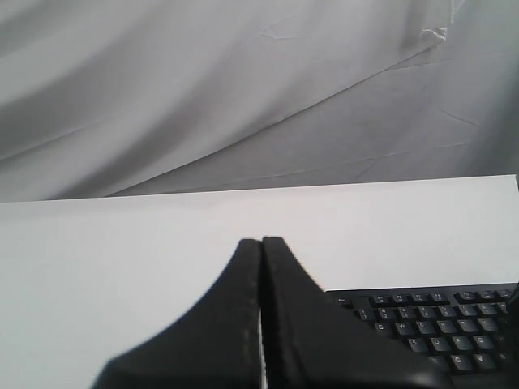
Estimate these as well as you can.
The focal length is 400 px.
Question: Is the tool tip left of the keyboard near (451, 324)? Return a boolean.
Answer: true

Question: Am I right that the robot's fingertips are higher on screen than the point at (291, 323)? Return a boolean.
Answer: True.

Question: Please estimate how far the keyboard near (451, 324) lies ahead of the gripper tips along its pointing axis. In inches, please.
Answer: Estimated 4.1 in.

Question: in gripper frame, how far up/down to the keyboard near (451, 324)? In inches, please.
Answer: Move 4.2 in down.

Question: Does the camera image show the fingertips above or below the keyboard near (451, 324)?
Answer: In the camera image, the fingertips are above the keyboard near (451, 324).

